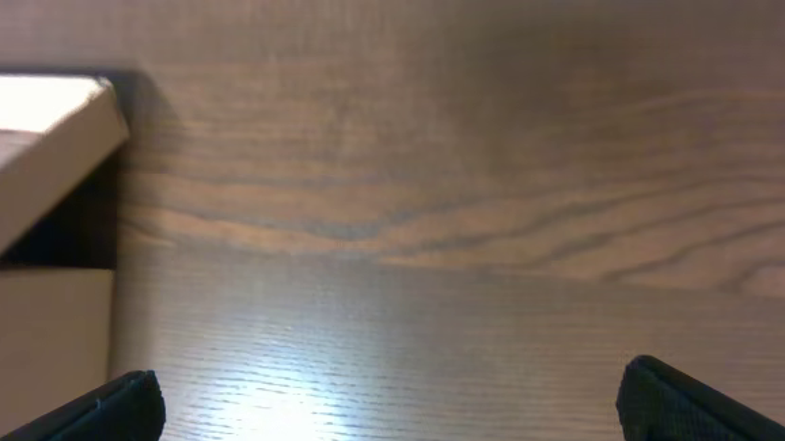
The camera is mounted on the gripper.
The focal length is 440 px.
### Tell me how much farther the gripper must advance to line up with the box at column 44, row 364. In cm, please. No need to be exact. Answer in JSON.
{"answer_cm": 13}

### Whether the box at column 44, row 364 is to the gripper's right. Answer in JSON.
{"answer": false}

